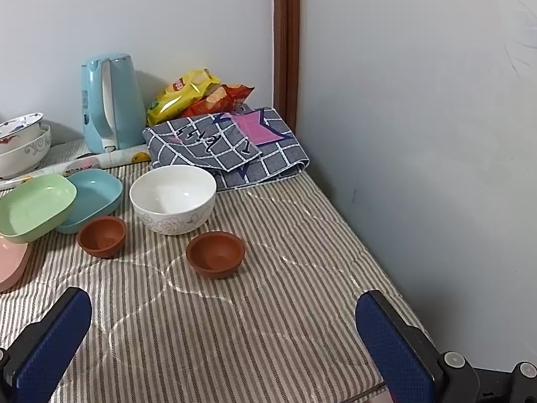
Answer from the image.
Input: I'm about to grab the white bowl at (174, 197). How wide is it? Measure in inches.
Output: 4.6
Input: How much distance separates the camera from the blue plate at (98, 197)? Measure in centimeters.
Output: 50.9
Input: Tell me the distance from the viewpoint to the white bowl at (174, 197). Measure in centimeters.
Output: 47.5
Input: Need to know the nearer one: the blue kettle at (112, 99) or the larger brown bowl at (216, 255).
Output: larger brown bowl
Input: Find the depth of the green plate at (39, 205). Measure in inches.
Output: 17.6
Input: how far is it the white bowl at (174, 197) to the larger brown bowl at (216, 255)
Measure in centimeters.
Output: 12.7
